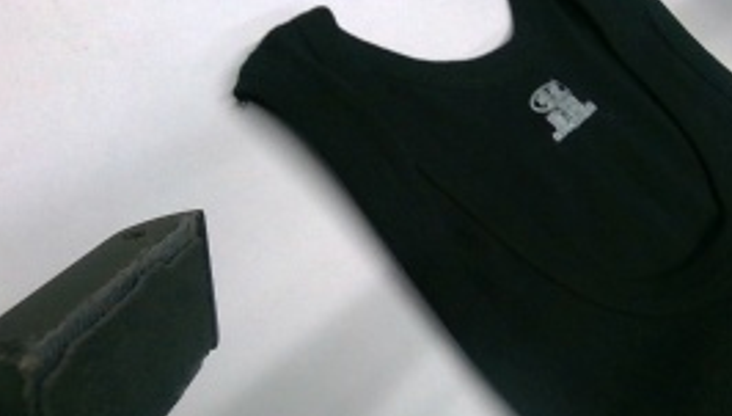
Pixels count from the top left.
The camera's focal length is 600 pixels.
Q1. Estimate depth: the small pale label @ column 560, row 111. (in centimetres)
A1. 24.4

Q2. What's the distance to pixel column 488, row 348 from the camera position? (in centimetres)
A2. 18.5

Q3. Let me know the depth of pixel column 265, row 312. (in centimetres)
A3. 18.2

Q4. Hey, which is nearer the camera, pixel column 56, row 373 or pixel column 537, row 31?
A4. pixel column 56, row 373

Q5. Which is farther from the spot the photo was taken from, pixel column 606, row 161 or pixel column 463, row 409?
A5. pixel column 606, row 161

